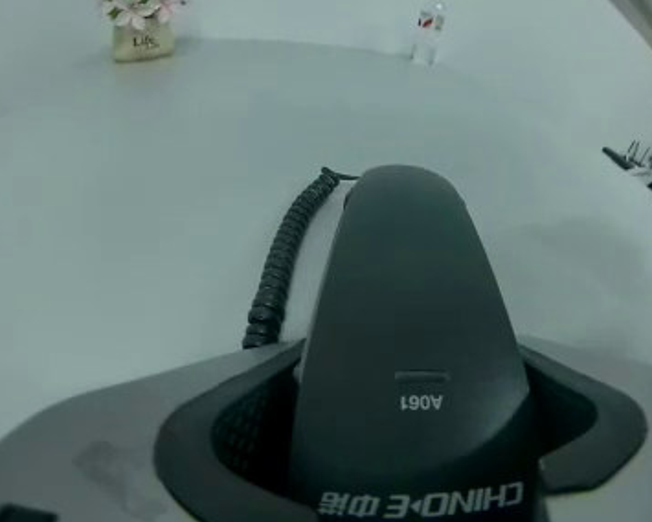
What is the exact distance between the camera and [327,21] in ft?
1.851

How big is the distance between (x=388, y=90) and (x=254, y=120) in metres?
0.244

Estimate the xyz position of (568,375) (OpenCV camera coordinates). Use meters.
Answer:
(0.072, 0.041, 0.065)

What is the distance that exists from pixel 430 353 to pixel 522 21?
1157 mm

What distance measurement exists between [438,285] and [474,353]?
2.7 cm

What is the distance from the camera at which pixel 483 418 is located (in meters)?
0.069

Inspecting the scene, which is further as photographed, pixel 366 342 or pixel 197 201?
pixel 197 201

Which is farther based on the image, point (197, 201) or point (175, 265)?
point (197, 201)

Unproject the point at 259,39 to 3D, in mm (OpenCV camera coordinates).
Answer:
(-198, -538, 574)

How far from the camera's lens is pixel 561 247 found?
0.582 feet

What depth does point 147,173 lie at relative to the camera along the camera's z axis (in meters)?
0.203

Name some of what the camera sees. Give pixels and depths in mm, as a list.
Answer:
- small bottle [432, 32]: 503 mm

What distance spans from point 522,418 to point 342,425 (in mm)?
53

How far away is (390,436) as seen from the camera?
70 mm

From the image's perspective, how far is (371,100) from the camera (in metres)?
0.348

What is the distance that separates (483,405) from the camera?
0.233 ft

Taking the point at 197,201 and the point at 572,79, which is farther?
the point at 572,79

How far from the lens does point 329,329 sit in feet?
0.309
